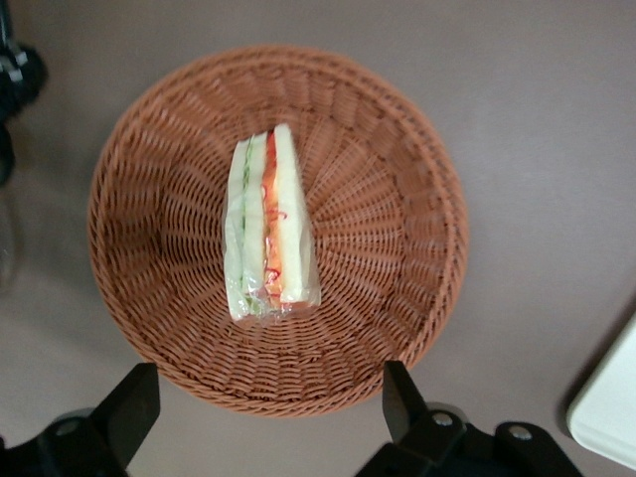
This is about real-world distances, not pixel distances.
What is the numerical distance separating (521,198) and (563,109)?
3.09 inches

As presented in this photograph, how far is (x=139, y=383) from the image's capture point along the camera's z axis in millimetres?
127

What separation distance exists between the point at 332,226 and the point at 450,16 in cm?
19.4

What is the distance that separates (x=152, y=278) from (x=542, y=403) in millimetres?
389

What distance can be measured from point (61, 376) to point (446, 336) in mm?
389

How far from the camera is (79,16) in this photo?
31.8 centimetres

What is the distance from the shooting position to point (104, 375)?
0.389 m

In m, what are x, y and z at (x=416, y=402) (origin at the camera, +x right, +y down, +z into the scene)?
(0.030, 0.049, 0.119)

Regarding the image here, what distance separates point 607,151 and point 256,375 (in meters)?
0.359

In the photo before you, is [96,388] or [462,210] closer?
[462,210]

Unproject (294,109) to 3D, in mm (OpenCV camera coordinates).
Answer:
(-21, -109, 312)

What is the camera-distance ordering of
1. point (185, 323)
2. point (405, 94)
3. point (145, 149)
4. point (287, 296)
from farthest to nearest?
point (185, 323)
point (405, 94)
point (145, 149)
point (287, 296)

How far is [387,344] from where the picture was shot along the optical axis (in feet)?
1.067

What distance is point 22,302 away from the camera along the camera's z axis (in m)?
0.375

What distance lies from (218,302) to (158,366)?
72 mm

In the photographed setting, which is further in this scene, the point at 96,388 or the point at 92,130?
the point at 96,388

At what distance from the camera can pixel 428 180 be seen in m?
0.285

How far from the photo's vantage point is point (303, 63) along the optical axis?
0.265 meters

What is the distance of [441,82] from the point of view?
1.042ft

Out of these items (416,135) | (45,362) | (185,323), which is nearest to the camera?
(416,135)

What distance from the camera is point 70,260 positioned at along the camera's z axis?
0.364 metres

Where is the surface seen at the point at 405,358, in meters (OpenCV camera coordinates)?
(0.068, 0.091, 0.306)
